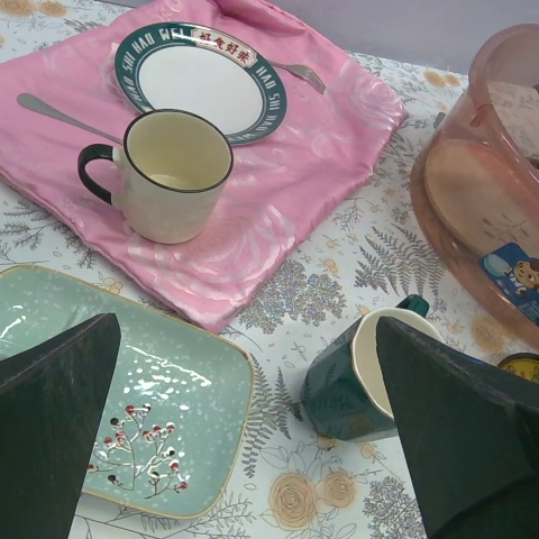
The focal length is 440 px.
Prompt: Relative to where the dark mug at (345,399) is, is the pink cloth at (293,176) closer to the lens or farther from it?
Response: farther

Prompt: To get to the dark mug at (345,399) in this view, which way must the round plate at (185,66) slide, left or right?
Response: right

Prompt: Which way along the image's horizontal axis does the dark mug at (345,399) need to go to meet the cream mug at (173,160)? Reply with left or right.
Response: left

Prompt: For a robot that picked up the pink cloth at (293,176), which way would it carry it to reach the round plate at (185,66), left or right in the frame?
Response: left

Prompt: Does the cream mug at (173,160) have a width above 16 cm?
Response: No

Prompt: If someone dragged the round plate at (185,66) to the dark mug at (345,399), would that drag bring the object closer to the camera or farther from it?
Response: closer

Prompt: If someone slid the dark mug at (345,399) over to the round plate at (185,66), would it travel up or down in the frame?
Response: up

Prompt: The cream mug at (173,160) won't move. To reach it, does the dark mug at (345,399) go up or down in the image?
Response: up

